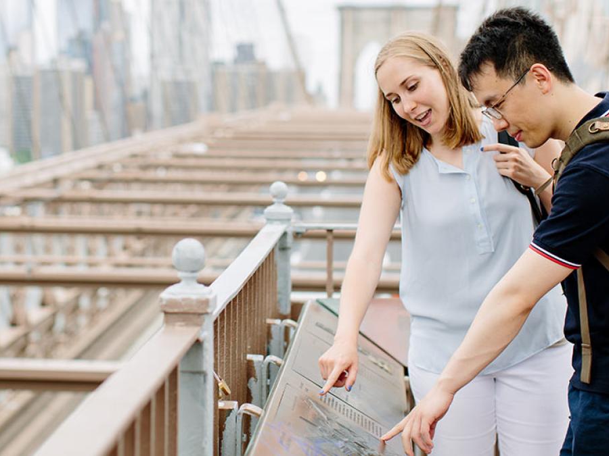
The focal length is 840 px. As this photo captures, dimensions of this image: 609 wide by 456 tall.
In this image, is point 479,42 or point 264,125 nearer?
point 479,42

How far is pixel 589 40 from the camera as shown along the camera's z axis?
2221 cm

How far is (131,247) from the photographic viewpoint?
39.5ft

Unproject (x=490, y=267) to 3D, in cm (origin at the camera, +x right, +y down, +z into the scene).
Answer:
(39, 8, 175)

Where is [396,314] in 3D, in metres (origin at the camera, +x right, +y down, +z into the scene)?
(0.36, 0.34, 3.23)

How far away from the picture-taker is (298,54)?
4053 centimetres

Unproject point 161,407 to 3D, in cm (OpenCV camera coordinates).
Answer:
(-21, 27, 125)

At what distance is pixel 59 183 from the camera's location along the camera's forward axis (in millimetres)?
7760

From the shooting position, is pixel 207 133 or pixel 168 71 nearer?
pixel 207 133

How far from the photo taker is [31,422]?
927cm

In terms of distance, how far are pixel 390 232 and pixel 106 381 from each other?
2.86ft

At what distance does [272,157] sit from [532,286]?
29.0 ft

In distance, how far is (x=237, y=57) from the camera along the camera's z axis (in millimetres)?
26479

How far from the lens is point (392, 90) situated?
1683 mm

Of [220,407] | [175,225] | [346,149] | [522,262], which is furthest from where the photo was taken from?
[346,149]

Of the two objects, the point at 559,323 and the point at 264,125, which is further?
the point at 264,125

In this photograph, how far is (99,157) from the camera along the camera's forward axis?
9470 mm

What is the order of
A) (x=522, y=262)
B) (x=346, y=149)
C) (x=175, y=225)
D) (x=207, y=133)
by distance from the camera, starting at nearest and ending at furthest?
1. (x=522, y=262)
2. (x=175, y=225)
3. (x=346, y=149)
4. (x=207, y=133)

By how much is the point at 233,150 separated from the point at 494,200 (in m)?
9.54

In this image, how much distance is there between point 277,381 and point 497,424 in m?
0.50

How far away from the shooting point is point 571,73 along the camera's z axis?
1364 millimetres

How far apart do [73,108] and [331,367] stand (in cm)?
992

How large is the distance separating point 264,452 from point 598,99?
2.89 ft
